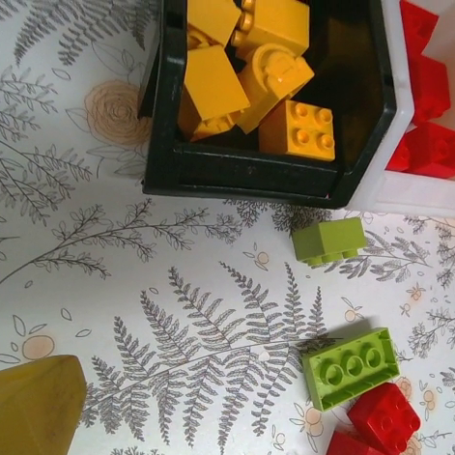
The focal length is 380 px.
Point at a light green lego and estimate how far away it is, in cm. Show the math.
Position in the image: (342, 371)
Opposite edges: (341, 342), (360, 394)
Size in pixels = sqrt((360 - 341)^2 + (394 - 342)^2) = 55 px
Actual size: about 3.4 cm
Distance = focal length * actual size / size in pixels = 380 * 3.4 / 55 = 23.5 cm
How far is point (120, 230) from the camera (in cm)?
19.9
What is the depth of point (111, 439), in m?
0.18
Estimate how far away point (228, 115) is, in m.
0.23
